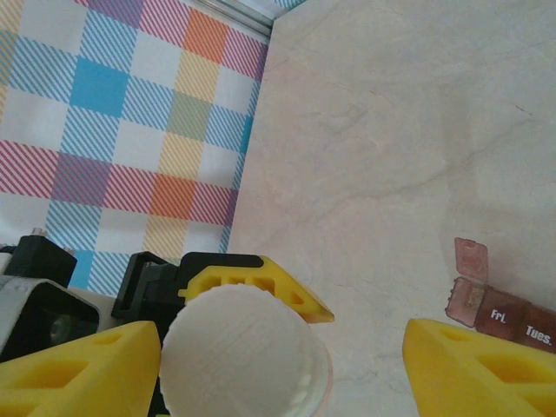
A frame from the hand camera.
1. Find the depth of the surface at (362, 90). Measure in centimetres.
Close to 47.6 centimetres.
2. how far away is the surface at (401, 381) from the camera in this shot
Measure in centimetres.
Maybe 35.7 centimetres.
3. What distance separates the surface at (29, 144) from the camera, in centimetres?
About 58.3 centimetres.
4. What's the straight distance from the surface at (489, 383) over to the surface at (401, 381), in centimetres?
Around 34.7 centimetres, point to point.
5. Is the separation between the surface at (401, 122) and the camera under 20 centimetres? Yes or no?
no
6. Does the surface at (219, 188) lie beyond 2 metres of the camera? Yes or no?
no
